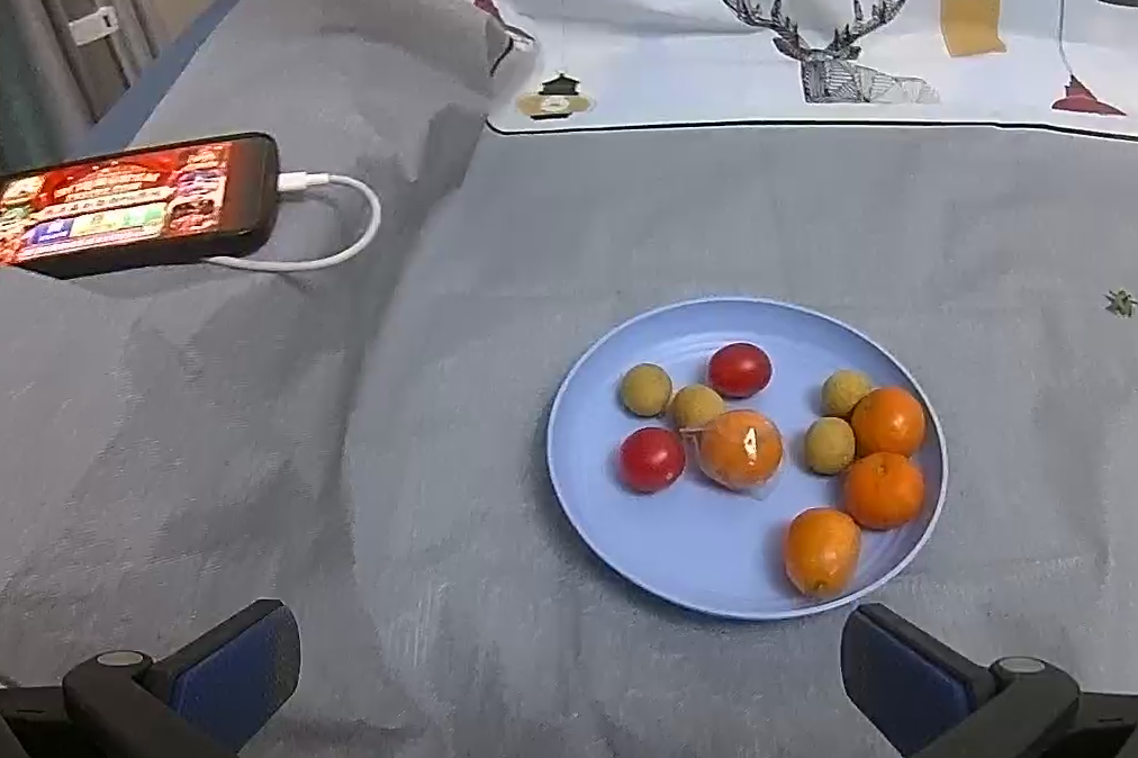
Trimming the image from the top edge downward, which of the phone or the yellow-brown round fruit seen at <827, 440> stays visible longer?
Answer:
The yellow-brown round fruit.
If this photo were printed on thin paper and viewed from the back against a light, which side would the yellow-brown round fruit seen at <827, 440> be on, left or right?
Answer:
Left.
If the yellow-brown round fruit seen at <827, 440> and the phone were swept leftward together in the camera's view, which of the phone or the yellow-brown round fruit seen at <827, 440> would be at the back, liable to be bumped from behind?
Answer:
The yellow-brown round fruit.
